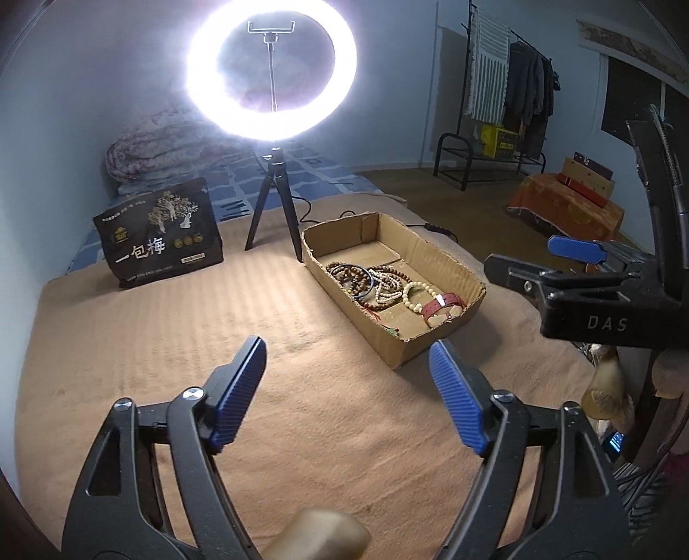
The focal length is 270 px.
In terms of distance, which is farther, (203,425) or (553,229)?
(553,229)

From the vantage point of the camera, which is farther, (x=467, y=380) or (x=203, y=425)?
(x=467, y=380)

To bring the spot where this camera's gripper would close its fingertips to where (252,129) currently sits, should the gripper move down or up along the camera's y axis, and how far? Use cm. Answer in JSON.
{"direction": "up", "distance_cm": 25.7}

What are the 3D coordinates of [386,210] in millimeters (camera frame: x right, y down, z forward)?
(103, -152, 650)

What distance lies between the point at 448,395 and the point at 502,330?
33.5cm

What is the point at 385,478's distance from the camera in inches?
7.85

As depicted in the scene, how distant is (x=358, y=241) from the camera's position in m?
0.505

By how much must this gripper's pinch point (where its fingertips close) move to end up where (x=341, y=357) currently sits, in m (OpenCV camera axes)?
(-0.004, 0.071, 0.185)

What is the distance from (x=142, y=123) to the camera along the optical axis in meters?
0.709

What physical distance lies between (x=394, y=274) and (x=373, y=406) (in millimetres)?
233

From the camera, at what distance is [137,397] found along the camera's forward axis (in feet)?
0.758

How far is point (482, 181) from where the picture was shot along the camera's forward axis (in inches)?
77.94

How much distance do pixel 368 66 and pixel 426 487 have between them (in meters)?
2.070

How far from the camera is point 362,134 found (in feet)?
5.803

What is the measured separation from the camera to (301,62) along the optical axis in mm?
311

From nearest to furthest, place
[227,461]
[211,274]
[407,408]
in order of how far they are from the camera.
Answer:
1. [227,461]
2. [407,408]
3. [211,274]

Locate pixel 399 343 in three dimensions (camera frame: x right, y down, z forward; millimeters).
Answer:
(57, 76, 267)

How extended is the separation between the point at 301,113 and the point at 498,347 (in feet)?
1.529

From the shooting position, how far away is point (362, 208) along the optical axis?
2.110ft

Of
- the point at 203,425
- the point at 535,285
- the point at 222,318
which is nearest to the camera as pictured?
the point at 203,425

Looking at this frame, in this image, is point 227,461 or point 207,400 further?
point 227,461

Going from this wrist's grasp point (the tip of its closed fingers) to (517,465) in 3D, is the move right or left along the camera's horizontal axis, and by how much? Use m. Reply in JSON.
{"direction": "right", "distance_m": 0.045}

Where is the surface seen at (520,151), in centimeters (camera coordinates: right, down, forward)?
(164.0, -112.0, 190.2)

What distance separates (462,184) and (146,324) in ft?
6.421

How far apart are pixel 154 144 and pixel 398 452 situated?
1.233 m

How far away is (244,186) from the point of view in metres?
0.807

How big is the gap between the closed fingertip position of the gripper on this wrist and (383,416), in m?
0.180
